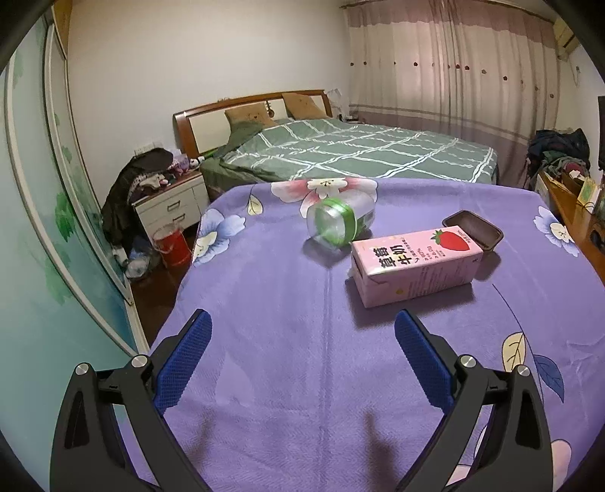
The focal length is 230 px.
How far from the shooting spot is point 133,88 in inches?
47.39

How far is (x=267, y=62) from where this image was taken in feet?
6.25

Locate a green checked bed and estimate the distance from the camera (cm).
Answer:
(359, 151), 129.5 cm

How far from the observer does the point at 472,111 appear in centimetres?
181.4

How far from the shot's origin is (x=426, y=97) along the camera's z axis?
2155 mm

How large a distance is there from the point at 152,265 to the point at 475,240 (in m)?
1.85

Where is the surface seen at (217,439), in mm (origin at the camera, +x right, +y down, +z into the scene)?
(-55, 127, 109)

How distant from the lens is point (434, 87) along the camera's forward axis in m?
2.01

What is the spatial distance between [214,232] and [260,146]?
5.052 feet

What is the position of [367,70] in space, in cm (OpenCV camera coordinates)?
(94.3, -251.9, 246.9)

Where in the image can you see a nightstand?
(170, 204)

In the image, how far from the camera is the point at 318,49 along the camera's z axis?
220.3cm

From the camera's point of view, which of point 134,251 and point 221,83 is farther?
point 221,83

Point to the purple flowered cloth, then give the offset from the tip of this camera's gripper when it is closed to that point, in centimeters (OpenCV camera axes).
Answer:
(265,303), offset (-3.2, 1.5, 7.8)

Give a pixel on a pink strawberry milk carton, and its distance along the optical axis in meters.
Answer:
(416, 265), 0.169 meters

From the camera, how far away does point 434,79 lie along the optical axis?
1937 mm

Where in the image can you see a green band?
(337, 223)

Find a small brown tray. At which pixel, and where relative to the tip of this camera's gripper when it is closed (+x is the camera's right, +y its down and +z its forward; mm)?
[473, 231], offset (224, -58, 111)

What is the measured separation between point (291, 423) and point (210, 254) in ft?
0.73

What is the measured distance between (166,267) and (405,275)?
170.5cm

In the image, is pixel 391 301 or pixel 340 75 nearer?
pixel 391 301

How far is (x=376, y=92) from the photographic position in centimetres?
258.6

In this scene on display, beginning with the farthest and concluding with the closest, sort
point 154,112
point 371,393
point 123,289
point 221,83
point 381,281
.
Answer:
point 221,83 > point 154,112 > point 123,289 > point 381,281 > point 371,393
